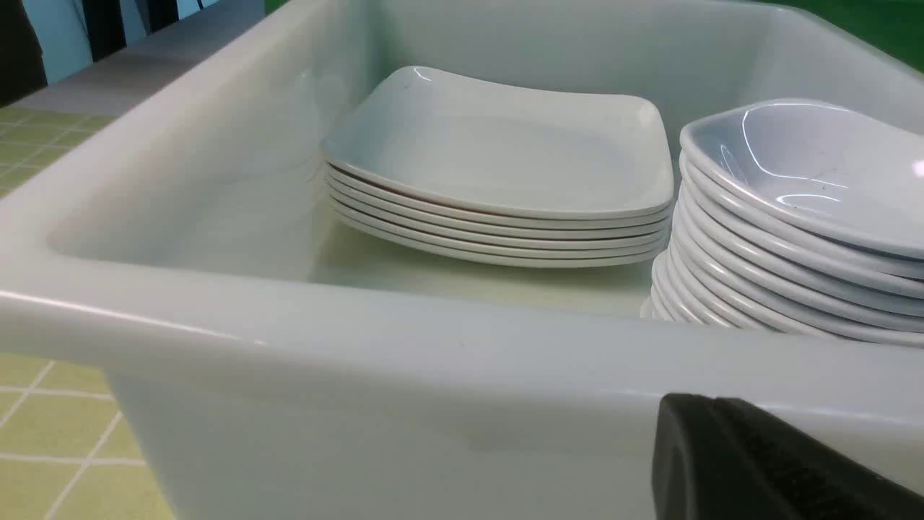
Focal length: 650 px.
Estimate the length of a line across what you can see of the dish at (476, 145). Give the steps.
Real size ~ 22.6 cm
Edges: (342, 123), (671, 169)
Size in pixels = sqrt((671 - 342)**2 + (169 - 123)**2) = 332 px
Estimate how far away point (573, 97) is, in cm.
56.5
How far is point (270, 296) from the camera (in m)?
0.153
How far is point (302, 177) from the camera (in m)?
0.387
